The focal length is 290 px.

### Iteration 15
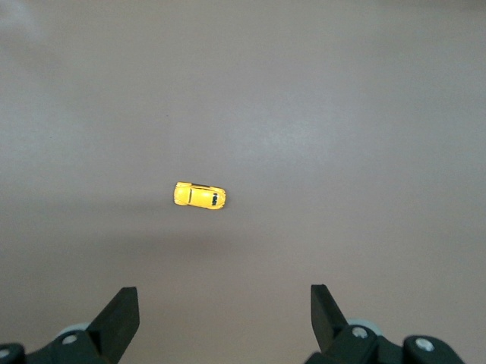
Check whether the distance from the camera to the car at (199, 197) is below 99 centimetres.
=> Yes.
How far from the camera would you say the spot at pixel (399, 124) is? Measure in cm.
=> 62 centimetres.

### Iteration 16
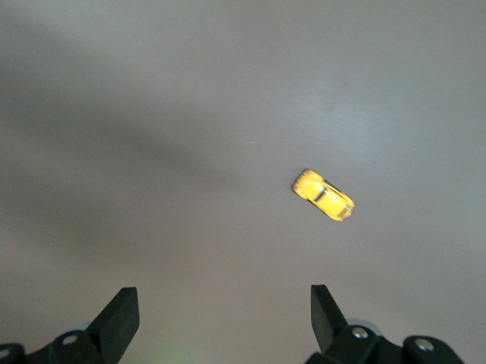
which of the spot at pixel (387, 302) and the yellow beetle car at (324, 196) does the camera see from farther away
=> The spot at pixel (387, 302).
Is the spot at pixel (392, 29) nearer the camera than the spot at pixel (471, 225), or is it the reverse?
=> The spot at pixel (392, 29).
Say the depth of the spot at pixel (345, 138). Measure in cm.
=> 49 centimetres.
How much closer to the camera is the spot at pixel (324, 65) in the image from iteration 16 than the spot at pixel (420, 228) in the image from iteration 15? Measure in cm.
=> 17 centimetres.
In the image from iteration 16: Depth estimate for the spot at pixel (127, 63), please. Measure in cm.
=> 47 centimetres.
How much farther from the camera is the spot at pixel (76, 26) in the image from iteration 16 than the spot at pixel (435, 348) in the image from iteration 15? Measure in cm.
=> 36 centimetres.
